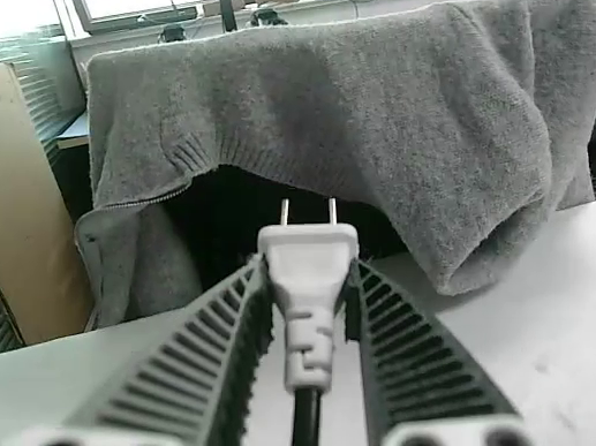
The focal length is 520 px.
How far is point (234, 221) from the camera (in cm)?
49.5
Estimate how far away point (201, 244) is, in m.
0.530
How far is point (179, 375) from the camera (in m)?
0.089
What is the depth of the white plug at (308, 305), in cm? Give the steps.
Actual span ≈ 3.9 cm
Opposite edges: (308, 225), (308, 387)
Span in the image = 387 − 225 = 162 px
Depth = focal length × actual span / span in the image = 520 × 3.9 / 162 = 12.5 cm
